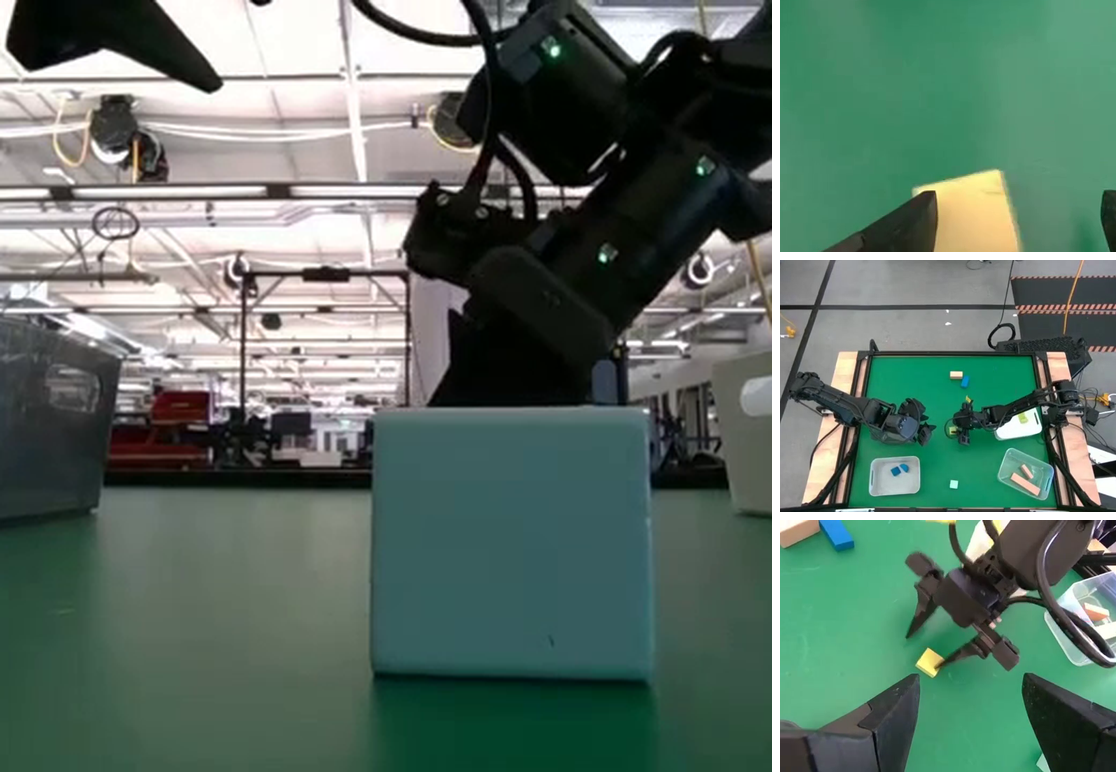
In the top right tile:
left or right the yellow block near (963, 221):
Left
